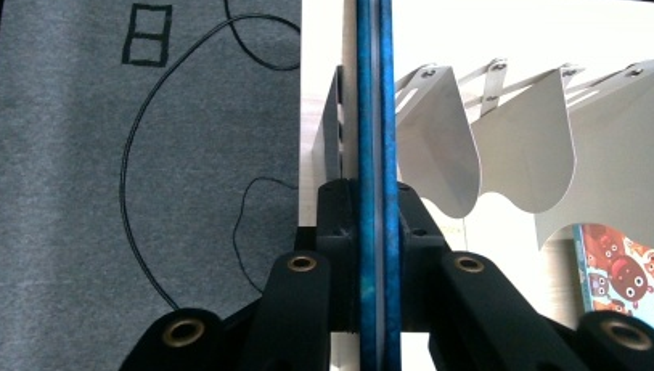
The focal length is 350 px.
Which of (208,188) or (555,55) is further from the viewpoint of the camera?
(208,188)

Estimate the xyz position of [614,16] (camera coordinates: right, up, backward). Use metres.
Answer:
(0.384, 0.225, -0.456)

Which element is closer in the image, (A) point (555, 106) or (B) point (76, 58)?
(A) point (555, 106)

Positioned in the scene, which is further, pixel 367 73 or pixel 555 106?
pixel 555 106

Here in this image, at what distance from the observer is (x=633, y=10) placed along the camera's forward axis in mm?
462

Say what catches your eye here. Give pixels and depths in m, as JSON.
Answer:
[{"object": "thin blue book", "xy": [375, 153], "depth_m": 0.078}]

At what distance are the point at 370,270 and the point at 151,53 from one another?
1.153 metres

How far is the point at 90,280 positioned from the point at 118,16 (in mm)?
750

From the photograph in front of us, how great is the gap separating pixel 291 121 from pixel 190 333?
100.7cm

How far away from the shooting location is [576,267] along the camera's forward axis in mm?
383

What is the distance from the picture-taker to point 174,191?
0.957 meters

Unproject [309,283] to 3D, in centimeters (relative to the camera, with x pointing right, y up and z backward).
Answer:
(-0.3, -1.9, -6.7)

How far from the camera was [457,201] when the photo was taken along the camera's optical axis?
0.256m

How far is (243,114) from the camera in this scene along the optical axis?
1.023m

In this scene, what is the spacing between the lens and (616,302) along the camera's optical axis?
34.2cm

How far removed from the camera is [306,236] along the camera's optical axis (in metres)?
0.093

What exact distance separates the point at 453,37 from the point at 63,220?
1009 millimetres

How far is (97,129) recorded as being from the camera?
3.154 feet
